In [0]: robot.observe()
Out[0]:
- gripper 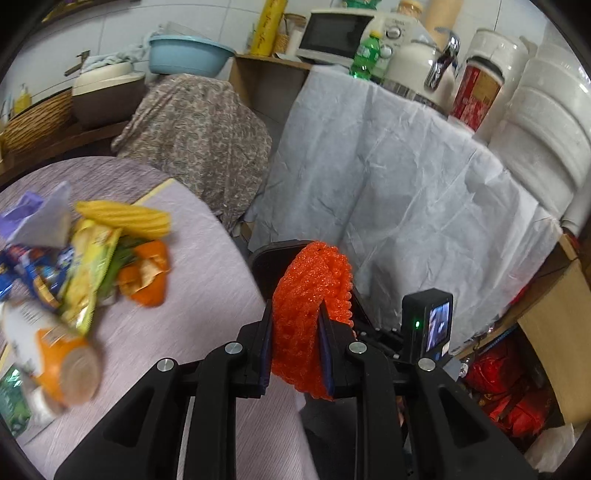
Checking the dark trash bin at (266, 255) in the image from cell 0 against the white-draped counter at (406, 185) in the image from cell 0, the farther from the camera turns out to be the dark trash bin.
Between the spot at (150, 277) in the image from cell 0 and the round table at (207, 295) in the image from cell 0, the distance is 2.3 inches.
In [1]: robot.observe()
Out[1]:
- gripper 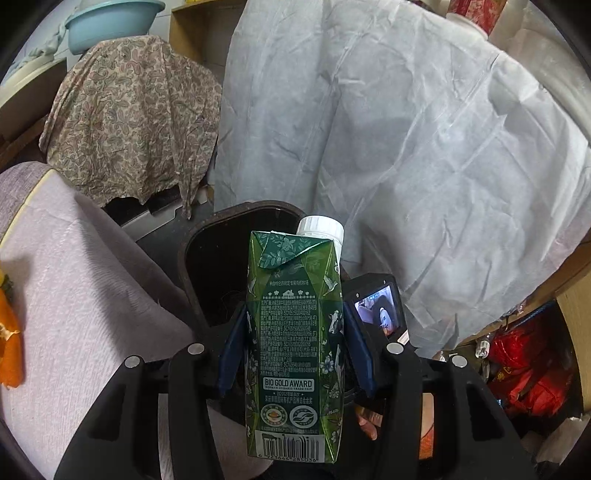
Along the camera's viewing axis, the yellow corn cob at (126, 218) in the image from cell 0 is 5.9 inches out.
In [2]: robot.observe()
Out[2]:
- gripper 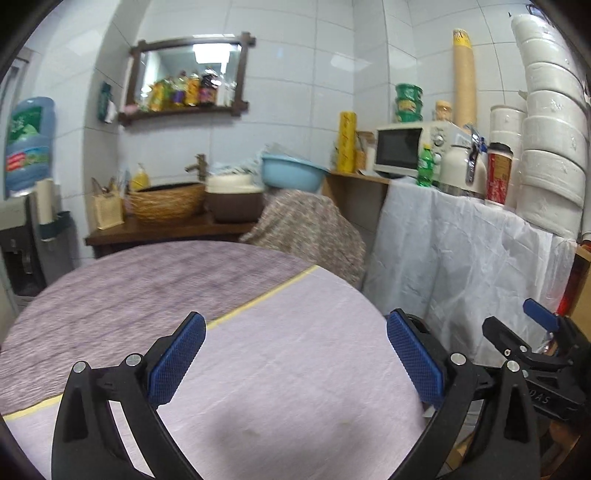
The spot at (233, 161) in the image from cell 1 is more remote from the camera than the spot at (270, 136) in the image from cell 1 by 4.6 inches.
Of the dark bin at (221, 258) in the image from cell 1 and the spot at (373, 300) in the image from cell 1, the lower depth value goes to the spot at (373, 300) in the image from cell 1.
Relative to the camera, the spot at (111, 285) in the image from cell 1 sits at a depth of 4.3 inches.
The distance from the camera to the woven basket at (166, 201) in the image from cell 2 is 30.5 inches.
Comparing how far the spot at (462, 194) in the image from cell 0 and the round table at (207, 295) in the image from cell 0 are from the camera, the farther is the spot at (462, 194) in the image from cell 0.
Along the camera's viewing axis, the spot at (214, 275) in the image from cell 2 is 18.6 inches out.
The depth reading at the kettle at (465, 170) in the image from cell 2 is 20.2 inches.
